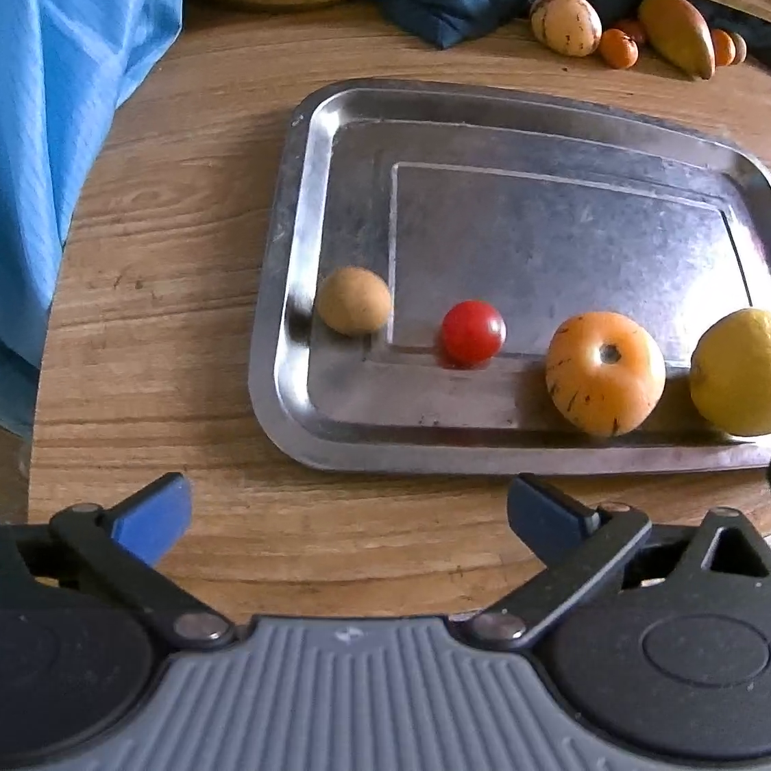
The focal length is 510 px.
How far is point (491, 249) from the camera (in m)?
0.230
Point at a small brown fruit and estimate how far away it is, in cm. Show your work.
Pixel: (353, 309)
Endpoints: (317, 293), (392, 310)
Apparent span = √((392 - 317)² + (310 - 293)²) = 77 px
Physical span ≈ 3.1 cm
Distance = focal length · physical span / apparent span = 510 · 3.1 / 77 = 20.5 cm
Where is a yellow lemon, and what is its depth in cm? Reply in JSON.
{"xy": [750, 371], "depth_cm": 15.5}
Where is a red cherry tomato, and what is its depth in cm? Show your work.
Pixel: (472, 334)
Endpoints: (436, 334), (506, 334)
Apparent span = 506 - 436 = 70 px
Physical span ≈ 2.9 cm
Distance = focal length · physical span / apparent span = 510 · 2.9 / 70 = 21.1 cm
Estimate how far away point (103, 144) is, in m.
0.270
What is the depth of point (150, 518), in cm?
11.0
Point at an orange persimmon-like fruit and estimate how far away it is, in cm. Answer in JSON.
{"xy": [606, 373], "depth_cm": 16.7}
